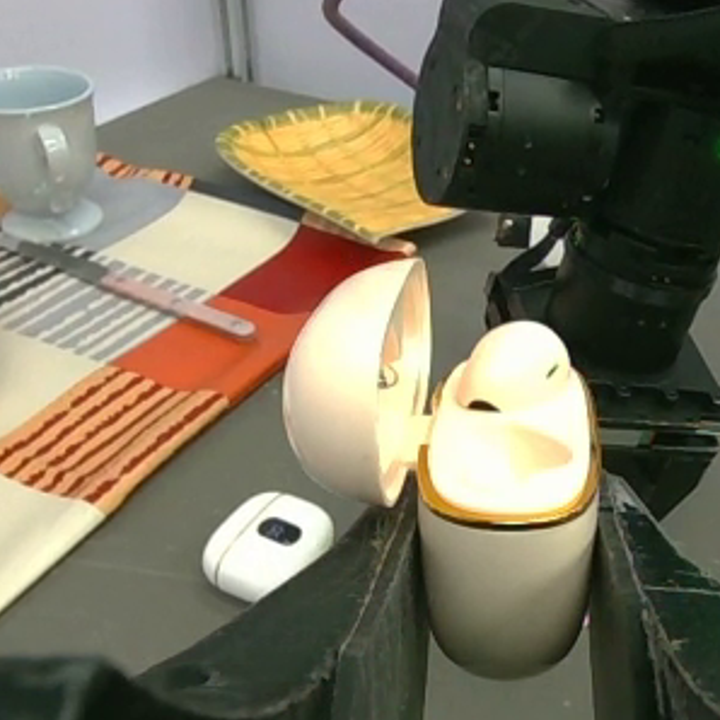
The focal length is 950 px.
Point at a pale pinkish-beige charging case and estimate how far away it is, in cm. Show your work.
Location: (508, 474)
Edge pixels: (341, 286), (586, 607)
Size in the image = sqrt((586 - 341)^2 + (607 - 286)^2) = 404 px
Actual size ≈ 5.0 cm
Depth = focal length * actual size / size in the image = 950 * 5.0 / 404 = 11.8 cm
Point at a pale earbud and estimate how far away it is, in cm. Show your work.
Location: (520, 363)
Edge pixels: (465, 367), (568, 367)
Size in the image = 568 - 465 = 103 px
Actual size ≈ 1.5 cm
Depth = focal length * actual size / size in the image = 950 * 1.5 / 103 = 13.8 cm
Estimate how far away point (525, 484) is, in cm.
11.1
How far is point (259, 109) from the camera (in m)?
0.86
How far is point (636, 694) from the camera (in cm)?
8.1
